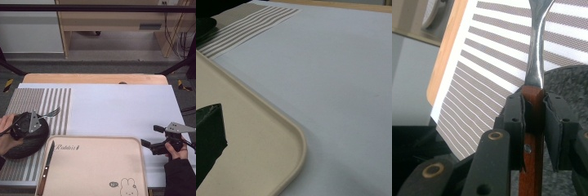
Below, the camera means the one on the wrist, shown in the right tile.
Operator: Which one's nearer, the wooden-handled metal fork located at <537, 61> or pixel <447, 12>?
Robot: wooden-handled metal fork located at <537, 61>
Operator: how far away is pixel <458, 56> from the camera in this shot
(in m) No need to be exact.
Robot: 0.35
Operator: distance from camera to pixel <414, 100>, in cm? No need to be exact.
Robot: 140
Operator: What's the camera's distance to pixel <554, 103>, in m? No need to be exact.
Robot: 0.09
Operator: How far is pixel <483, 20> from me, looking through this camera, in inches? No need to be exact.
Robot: 12
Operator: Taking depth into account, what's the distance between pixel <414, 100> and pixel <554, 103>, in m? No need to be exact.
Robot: 1.43
